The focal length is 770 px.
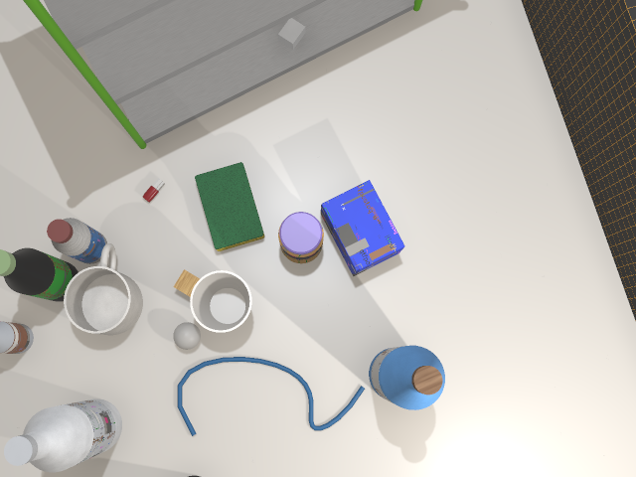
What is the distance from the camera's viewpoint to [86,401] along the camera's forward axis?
3.361 ft

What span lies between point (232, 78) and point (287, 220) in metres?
0.260

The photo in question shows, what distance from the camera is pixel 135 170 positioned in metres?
1.147

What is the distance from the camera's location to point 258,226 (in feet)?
3.635

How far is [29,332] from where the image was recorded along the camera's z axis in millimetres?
1095

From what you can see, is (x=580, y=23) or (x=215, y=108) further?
(x=215, y=108)

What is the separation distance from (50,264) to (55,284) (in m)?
0.039

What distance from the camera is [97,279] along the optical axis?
43.99 inches

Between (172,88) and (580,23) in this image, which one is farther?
(172,88)

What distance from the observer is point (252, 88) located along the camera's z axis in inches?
45.86

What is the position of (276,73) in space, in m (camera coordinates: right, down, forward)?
(-0.062, -0.248, 1.157)

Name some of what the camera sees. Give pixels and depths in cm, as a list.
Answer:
- bottle (32, 272): 95.4 cm
- block (291, 33): 114.3 cm

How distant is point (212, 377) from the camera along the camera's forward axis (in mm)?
1102

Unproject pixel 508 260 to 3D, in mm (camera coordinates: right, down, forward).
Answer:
(276, 32, 1135)

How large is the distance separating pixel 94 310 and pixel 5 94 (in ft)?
1.191

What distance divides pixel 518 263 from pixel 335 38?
431mm

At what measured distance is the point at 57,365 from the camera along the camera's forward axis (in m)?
1.102
